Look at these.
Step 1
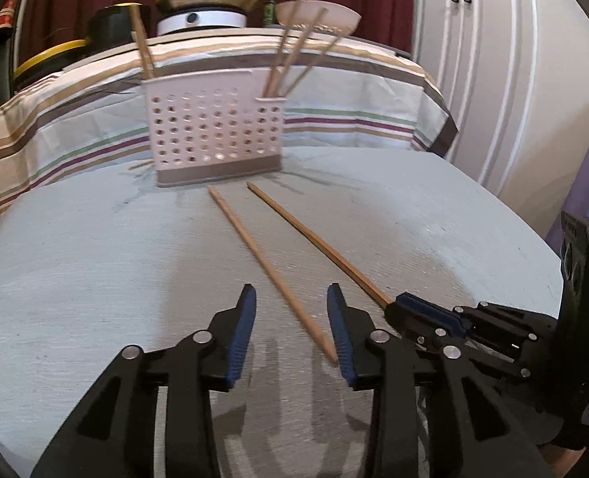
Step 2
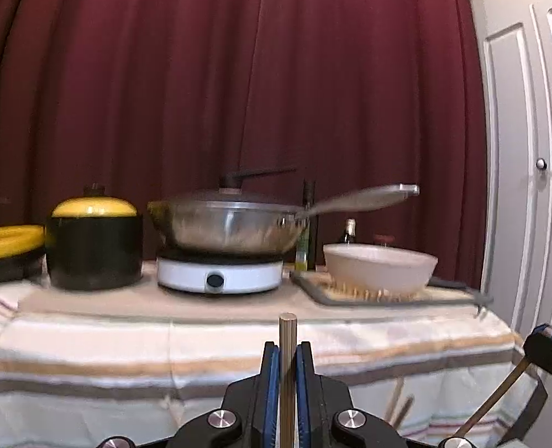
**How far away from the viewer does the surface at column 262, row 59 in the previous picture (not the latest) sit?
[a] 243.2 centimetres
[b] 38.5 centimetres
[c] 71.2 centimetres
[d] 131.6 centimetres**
[b]

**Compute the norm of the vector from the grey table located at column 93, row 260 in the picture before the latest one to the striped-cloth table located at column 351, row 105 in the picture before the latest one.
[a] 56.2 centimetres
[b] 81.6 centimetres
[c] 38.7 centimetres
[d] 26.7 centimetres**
[a]

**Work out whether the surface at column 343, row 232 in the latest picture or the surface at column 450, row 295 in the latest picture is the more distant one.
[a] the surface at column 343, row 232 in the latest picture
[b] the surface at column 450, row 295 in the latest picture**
[a]

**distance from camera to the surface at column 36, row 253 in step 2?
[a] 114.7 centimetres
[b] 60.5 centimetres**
[b]

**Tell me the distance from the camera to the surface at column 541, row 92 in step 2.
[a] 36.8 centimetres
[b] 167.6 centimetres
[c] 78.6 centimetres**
[c]

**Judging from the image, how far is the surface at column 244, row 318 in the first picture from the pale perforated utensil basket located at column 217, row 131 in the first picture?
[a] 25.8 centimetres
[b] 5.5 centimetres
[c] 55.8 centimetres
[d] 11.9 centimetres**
[a]

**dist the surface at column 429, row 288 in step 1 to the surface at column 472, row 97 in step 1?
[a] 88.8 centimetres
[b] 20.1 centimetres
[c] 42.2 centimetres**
[a]

